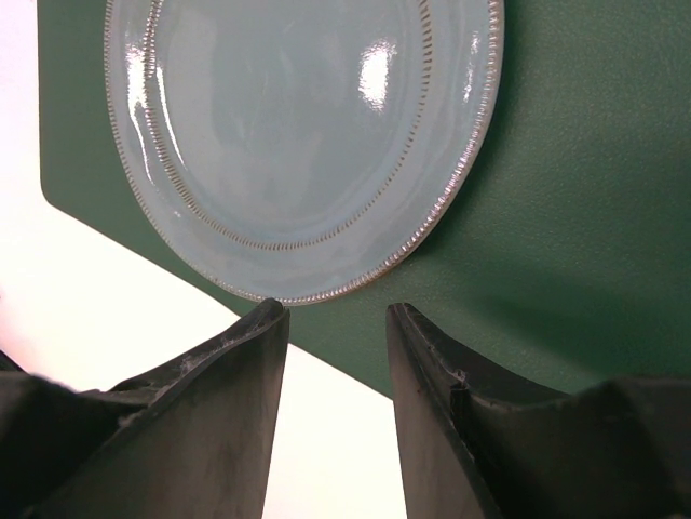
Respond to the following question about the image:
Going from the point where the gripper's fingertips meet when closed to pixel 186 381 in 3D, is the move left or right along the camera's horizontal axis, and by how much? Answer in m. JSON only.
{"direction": "left", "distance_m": 0.025}

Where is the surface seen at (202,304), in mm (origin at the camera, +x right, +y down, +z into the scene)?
(-91, 31, 275)

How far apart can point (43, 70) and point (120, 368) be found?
233mm

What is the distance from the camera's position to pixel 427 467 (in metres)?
0.08

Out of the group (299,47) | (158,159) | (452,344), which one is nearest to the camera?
(452,344)

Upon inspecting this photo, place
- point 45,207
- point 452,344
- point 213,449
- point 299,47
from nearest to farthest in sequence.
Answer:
point 213,449
point 452,344
point 299,47
point 45,207

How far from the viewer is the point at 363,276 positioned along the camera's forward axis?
0.19m

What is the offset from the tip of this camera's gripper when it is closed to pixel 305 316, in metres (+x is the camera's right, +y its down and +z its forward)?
(-0.018, 0.014, 0.085)

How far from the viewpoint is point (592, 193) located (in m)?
0.15

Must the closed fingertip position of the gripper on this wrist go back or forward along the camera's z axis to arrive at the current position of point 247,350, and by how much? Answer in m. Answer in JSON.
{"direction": "back", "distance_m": 0.054}

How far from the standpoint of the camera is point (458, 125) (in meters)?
0.16

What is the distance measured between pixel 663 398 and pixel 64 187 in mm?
387

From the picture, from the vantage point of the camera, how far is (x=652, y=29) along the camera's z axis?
13.8 cm

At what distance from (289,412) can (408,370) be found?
174mm

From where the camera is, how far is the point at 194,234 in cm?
24.4

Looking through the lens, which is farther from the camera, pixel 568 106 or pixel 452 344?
pixel 568 106

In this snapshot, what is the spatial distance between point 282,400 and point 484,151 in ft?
0.60

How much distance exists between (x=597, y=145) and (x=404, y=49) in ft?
0.27

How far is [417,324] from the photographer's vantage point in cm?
11.3

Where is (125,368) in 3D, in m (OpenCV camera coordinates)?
(-0.174, 0.090, 0.337)

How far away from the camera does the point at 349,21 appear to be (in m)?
0.18

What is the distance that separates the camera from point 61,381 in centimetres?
39.8

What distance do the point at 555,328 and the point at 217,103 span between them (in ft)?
0.65

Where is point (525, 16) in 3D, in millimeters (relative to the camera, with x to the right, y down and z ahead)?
(67, -88, 154)

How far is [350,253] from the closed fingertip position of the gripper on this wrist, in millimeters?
52

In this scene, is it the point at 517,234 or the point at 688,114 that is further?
the point at 517,234

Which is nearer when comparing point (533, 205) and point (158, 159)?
point (533, 205)
